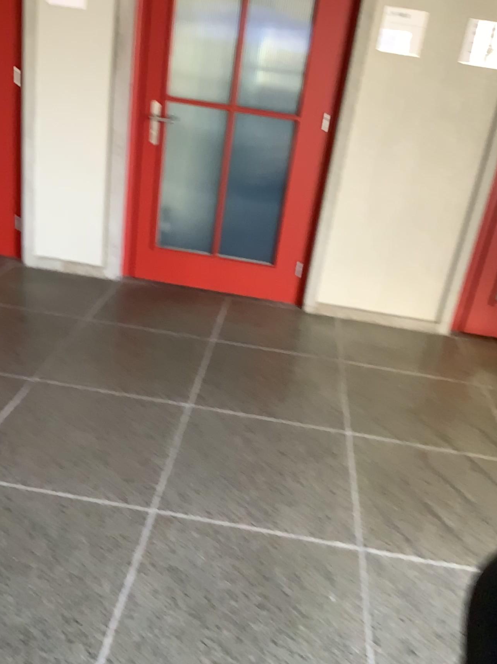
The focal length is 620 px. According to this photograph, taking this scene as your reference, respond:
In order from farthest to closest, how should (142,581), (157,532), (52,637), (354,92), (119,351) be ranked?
(354,92), (119,351), (157,532), (142,581), (52,637)

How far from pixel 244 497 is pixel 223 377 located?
0.86 metres

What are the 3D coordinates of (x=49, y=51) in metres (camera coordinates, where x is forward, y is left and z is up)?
(3.43, 1.10, 1.55)

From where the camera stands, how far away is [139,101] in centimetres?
349

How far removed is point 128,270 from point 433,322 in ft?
6.27

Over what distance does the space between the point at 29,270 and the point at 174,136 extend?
4.63 feet

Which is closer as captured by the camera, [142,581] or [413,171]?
[142,581]

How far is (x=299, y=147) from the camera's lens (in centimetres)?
352

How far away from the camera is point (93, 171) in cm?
368

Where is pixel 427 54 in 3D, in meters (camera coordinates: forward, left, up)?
(3.24, -0.93, 1.44)

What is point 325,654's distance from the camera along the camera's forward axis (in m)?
1.67

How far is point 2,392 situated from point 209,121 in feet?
7.93

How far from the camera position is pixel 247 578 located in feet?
6.14

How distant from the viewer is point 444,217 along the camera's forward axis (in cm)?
358

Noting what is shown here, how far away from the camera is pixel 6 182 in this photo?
3.80m

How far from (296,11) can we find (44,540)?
2846mm

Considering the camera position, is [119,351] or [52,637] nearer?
[52,637]

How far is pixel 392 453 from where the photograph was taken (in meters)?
2.58

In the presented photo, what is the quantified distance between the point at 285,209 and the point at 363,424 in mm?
1485

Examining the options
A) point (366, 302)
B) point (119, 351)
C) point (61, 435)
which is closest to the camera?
point (61, 435)

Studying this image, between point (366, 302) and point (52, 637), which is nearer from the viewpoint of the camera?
point (52, 637)

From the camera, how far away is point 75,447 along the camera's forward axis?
232 cm

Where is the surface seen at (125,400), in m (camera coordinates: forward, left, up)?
(2.65, 0.52, -0.29)
